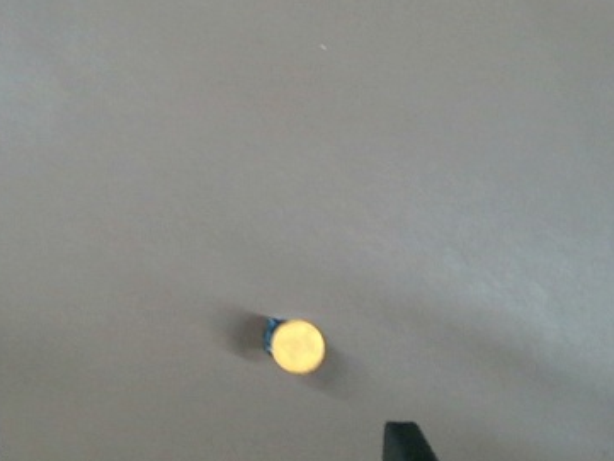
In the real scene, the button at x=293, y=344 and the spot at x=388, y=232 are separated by 14.6 cm, point to point.
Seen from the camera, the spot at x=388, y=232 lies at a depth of 58.0 cm.
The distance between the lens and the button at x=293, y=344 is 48.9 cm.
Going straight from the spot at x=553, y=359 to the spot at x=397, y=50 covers 30.0 cm.
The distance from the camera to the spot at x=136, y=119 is 55.3 cm.
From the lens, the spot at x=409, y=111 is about 58.7 cm away.
